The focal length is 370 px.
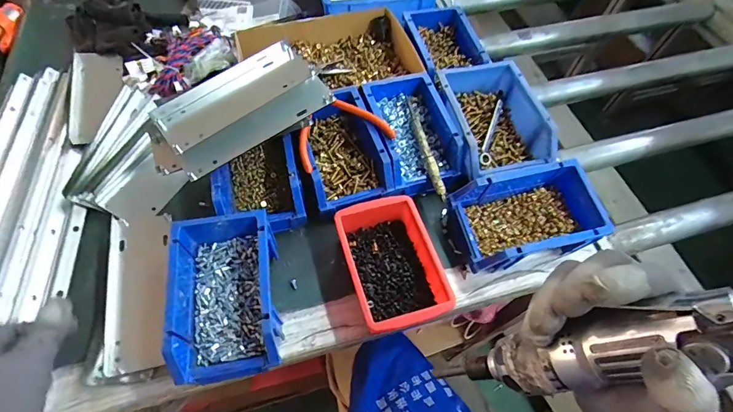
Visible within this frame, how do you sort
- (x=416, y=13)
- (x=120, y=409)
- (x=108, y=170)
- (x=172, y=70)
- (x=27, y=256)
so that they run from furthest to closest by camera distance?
(x=416, y=13), (x=172, y=70), (x=108, y=170), (x=27, y=256), (x=120, y=409)

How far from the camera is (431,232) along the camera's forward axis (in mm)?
491

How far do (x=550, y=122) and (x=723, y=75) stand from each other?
0.846 metres

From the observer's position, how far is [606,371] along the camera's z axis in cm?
21.6

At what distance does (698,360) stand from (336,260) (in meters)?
0.341

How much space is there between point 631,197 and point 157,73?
961 mm

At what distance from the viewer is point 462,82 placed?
0.579 m

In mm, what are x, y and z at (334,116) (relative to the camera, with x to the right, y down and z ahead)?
(-46, -130, 537)

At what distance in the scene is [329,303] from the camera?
436 mm

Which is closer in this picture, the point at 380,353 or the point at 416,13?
the point at 380,353

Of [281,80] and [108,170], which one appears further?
[108,170]

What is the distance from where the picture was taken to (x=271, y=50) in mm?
458

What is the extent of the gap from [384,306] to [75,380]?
326mm

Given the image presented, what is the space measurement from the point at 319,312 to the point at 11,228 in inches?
14.76

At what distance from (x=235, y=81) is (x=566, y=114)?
2.633ft

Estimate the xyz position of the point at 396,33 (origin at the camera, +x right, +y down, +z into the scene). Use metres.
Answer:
(0.049, -0.284, 0.610)

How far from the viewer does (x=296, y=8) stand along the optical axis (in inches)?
28.11

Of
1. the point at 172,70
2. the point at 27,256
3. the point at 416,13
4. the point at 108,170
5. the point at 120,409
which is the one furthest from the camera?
the point at 416,13

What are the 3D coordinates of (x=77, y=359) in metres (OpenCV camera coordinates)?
(-0.303, 0.161, 0.389)

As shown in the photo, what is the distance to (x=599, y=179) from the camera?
81.2 centimetres

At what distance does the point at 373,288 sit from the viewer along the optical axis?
16.89 inches

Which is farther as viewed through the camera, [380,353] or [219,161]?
[380,353]

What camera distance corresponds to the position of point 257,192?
0.489 m
